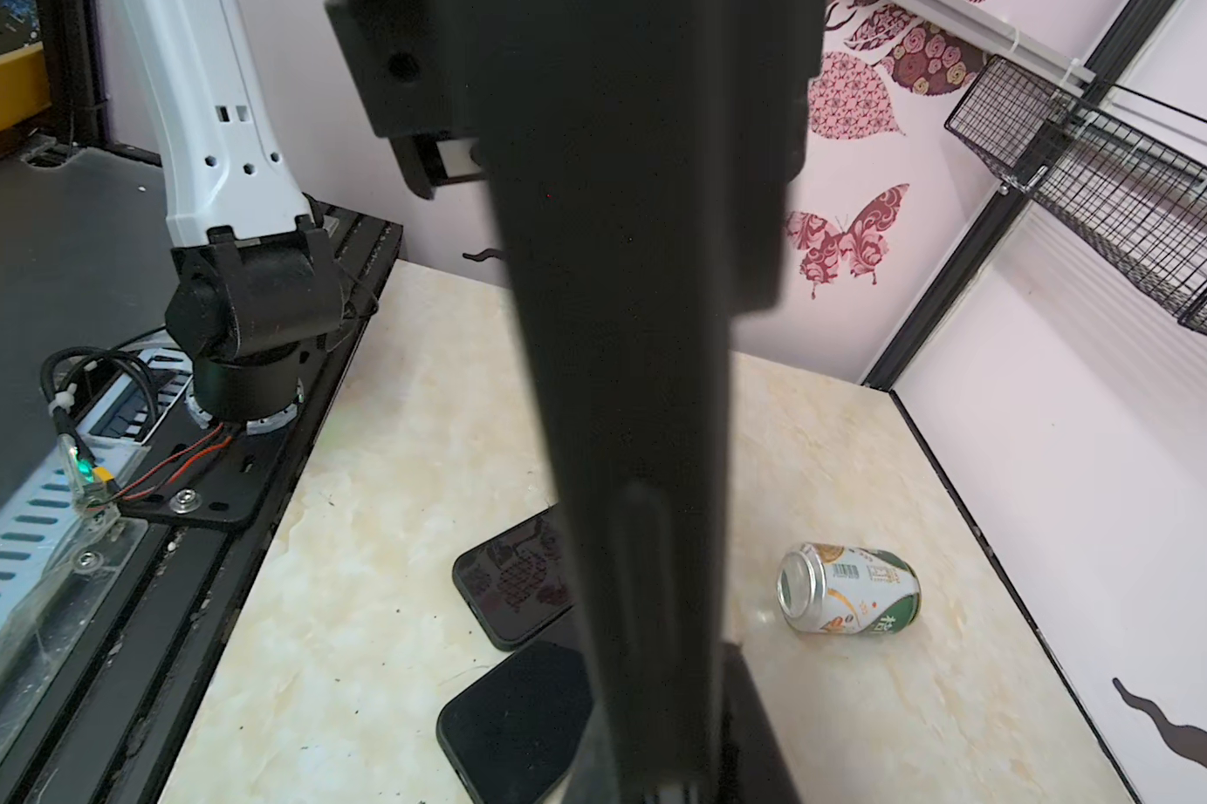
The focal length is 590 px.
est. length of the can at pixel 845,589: 121 mm.
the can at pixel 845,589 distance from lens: 471 mm.
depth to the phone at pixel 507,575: 421 mm.
